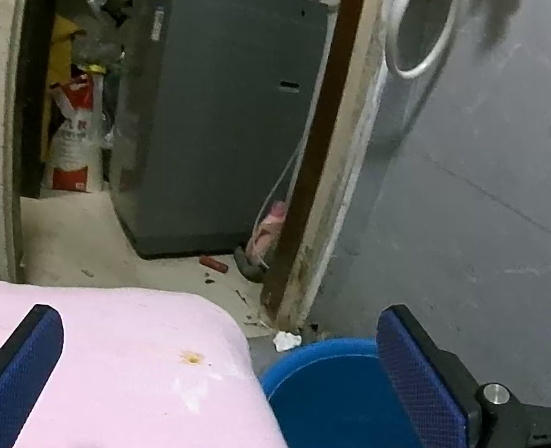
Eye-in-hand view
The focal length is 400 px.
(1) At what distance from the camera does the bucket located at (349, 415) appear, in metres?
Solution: 0.482
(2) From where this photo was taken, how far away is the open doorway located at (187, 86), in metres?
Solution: 0.978
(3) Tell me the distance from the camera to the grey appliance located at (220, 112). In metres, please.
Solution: 1.064
